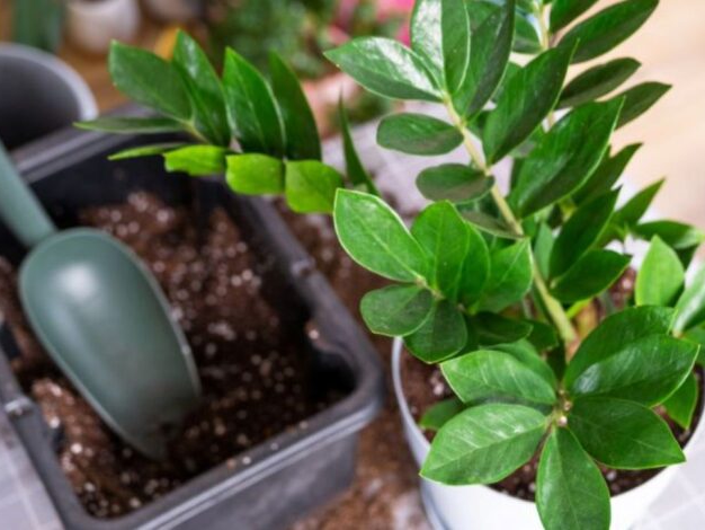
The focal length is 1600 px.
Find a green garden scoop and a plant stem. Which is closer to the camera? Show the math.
Green garden scoop: at (88, 303), depth ~ 99.5 cm
Plant stem: at (515, 228), depth ~ 76.0 cm
Compare the depths: 76.0 < 99.5
Closer: plant stem
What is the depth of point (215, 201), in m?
1.003
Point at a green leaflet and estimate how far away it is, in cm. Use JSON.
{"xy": [483, 443], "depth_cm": 69.4}
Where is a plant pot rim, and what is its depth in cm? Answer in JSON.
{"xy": [427, 445], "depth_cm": 82.4}
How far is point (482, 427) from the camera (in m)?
0.693
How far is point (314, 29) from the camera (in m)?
1.300
